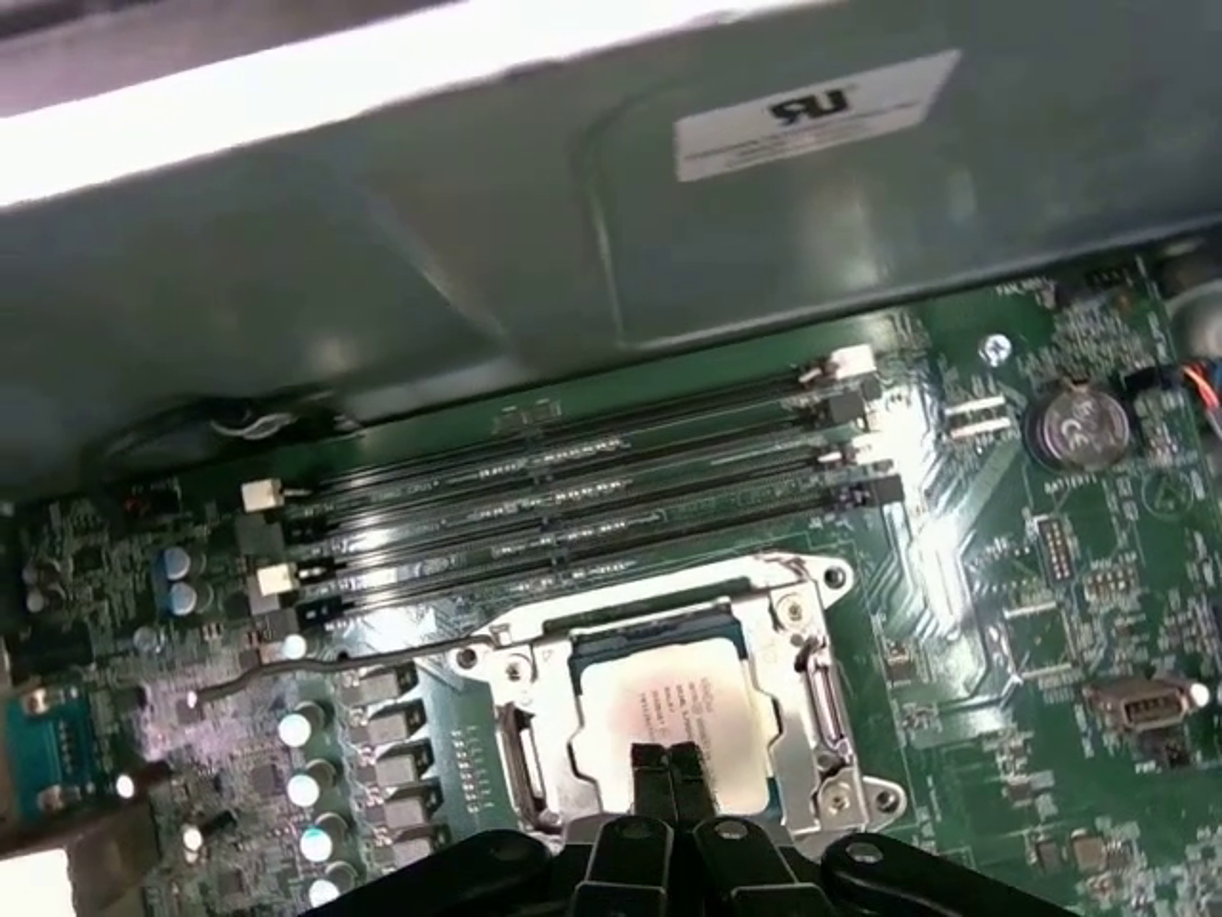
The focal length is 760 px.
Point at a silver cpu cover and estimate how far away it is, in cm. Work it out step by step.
Pixel: (711, 654)
Edge pixels: (505, 767), (841, 692)
Apparent size = sqrt((841 - 505)**2 + (767 - 692)**2) = 344 px
Physical size ~ 8.3 cm
Depth = focal length * physical size / apparent size = 760 * 8.3 / 344 = 18.3 cm
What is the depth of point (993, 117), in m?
0.096
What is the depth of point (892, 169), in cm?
10.7
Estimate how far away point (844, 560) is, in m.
0.188
